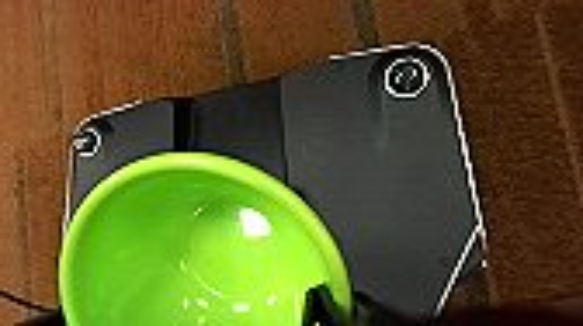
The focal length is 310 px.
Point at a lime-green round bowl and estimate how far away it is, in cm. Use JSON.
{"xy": [199, 247], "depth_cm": 16.1}
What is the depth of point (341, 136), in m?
0.438
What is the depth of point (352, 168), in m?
0.431
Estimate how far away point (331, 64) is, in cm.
45.7
